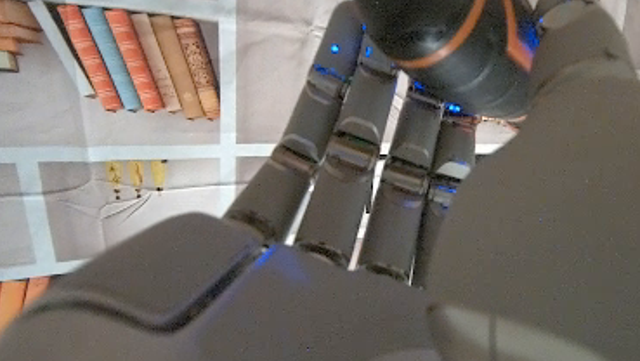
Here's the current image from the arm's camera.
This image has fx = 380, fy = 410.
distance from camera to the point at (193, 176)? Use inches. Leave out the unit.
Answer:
21.3
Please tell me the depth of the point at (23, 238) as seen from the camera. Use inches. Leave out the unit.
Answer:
20.9
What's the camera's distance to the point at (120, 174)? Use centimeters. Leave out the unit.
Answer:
52.1
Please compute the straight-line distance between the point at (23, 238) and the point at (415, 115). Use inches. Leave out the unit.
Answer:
21.6
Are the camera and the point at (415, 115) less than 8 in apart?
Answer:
yep
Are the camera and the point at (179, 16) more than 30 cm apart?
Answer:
yep
